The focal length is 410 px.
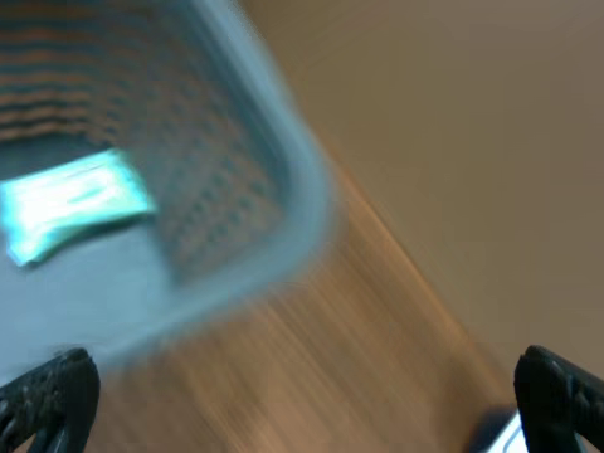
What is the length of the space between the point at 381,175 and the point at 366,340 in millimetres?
247

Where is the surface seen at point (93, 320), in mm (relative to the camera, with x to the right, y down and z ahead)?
(-195, 88, 383)

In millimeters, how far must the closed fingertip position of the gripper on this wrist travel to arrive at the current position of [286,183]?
169

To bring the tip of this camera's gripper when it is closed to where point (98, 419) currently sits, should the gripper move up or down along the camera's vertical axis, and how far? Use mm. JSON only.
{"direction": "down", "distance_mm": 149}

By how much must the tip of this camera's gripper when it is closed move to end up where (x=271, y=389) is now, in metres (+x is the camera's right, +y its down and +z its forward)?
(-0.036, 0.154, 0.375)

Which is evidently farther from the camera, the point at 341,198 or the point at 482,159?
the point at 341,198

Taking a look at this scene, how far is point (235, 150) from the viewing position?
0.947 ft

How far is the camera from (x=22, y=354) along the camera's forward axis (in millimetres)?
348

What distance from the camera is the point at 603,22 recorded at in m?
0.368

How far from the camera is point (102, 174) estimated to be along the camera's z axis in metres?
0.428

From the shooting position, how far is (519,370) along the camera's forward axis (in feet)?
0.297

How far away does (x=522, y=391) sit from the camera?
3.50 inches

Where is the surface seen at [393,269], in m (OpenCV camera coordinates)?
(0.142, 0.067, 0.634)

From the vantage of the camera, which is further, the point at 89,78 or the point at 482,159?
the point at 482,159

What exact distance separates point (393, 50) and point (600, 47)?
0.754ft

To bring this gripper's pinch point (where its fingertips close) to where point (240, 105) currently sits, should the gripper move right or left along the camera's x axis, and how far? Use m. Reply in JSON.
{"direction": "left", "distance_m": 0.041}

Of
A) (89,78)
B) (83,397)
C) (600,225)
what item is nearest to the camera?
(83,397)

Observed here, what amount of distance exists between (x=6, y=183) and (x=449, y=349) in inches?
23.60

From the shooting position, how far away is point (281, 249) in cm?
22.1

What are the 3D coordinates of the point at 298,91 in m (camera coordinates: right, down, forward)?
(-0.005, -0.222, 0.671)

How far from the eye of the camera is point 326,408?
0.490m

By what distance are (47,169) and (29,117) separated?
0.052 m

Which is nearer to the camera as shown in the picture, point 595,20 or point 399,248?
point 595,20

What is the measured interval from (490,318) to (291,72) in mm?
494

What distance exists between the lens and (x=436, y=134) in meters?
0.534

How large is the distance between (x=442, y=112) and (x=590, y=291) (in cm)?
28.2

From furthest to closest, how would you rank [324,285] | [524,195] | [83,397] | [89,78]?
[324,285]
[524,195]
[89,78]
[83,397]
